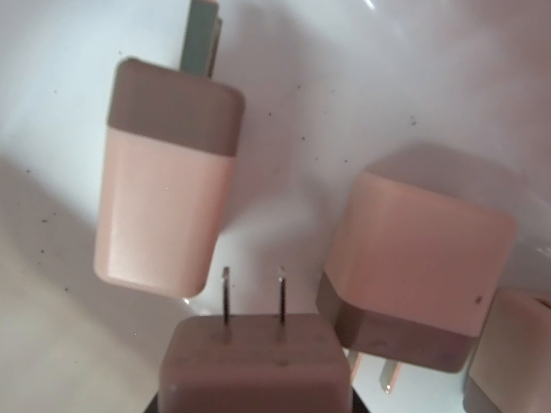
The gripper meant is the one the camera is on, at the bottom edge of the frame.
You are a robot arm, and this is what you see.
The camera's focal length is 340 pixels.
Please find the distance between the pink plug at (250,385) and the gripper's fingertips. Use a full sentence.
From the end effector fingertips to the pink plug at (250,385) it is 0.031 m.
